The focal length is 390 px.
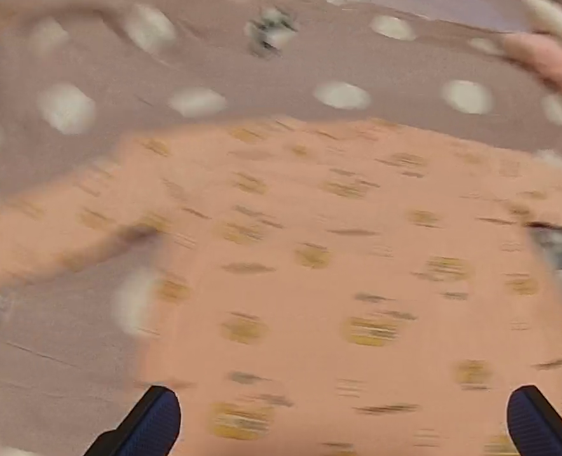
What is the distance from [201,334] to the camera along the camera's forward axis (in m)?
0.264

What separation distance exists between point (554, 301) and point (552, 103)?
440 millimetres

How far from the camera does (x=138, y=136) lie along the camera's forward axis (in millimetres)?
450

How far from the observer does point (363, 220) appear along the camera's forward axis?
34.6cm

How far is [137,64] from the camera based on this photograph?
53.6cm

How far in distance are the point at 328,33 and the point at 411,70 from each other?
0.464 ft

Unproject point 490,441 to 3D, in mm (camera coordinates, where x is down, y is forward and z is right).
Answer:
(139, 200, 134)

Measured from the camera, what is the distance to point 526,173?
41.6 centimetres

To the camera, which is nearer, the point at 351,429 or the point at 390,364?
the point at 351,429

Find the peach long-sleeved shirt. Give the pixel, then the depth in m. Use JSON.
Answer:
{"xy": [348, 321], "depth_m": 0.271}

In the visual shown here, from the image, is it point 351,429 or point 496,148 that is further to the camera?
point 496,148

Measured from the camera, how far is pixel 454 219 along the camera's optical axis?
0.350 m

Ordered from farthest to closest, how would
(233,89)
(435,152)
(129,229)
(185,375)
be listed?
(233,89)
(435,152)
(129,229)
(185,375)

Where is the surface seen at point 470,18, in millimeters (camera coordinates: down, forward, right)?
(-532, 772, 427)

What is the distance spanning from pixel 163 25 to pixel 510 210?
55.7cm

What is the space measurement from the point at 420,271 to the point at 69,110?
1.647 feet

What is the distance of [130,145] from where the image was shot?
1.440ft

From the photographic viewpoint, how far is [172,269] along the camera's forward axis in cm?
30.5

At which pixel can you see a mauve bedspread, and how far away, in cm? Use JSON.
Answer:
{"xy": [284, 73], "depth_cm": 54.8}
